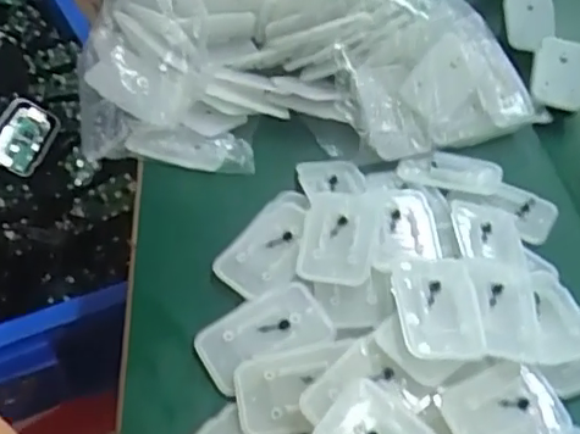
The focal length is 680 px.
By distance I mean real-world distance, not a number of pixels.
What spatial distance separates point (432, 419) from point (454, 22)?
0.919 ft

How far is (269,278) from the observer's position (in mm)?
391

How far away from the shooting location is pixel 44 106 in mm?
650

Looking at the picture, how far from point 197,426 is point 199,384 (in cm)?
2.2

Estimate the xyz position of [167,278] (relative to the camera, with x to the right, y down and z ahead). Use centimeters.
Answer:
(-7.1, 3.6, 40.3)

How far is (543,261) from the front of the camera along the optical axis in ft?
1.345

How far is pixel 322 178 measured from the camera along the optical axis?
44.7cm

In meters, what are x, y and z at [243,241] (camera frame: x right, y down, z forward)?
(-0.028, 0.015, 0.408)

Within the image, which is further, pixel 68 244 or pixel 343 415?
pixel 68 244

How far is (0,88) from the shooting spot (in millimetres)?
684

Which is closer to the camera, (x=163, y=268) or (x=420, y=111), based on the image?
(x=163, y=268)

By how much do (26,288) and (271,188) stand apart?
9.88 inches

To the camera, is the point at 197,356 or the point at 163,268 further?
the point at 163,268

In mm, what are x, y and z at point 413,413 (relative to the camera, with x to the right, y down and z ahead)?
(60, 95, 327)

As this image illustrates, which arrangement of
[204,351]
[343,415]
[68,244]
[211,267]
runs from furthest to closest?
1. [68,244]
2. [211,267]
3. [204,351]
4. [343,415]

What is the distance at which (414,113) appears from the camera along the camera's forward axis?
46.6cm

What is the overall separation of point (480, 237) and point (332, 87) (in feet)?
0.507

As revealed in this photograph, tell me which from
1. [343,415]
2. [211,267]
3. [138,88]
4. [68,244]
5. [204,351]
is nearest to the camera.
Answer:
[343,415]

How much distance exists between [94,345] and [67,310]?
0.114 ft

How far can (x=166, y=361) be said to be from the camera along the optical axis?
0.359 metres

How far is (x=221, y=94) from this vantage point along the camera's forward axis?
0.479 metres

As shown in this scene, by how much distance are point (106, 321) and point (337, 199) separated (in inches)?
8.42

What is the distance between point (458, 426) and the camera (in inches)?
12.83
